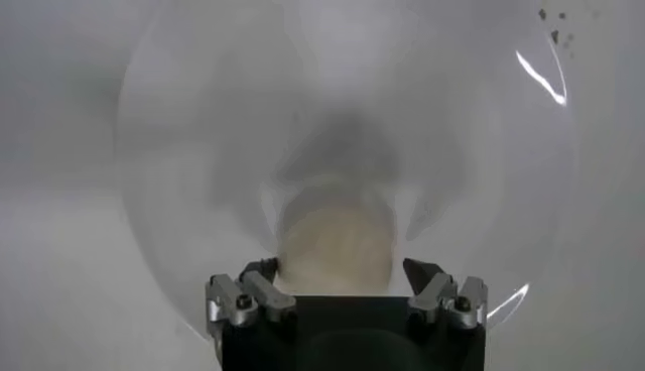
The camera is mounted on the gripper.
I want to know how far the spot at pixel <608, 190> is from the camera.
0.279 m
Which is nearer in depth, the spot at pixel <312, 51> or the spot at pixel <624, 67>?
The spot at pixel <312, 51>
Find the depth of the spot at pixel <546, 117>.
0.249 m
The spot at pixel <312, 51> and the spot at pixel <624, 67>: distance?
0.258 m
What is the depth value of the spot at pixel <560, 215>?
0.270 m
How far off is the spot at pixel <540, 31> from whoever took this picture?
0.240 m
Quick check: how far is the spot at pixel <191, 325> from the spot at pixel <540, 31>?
0.329 m
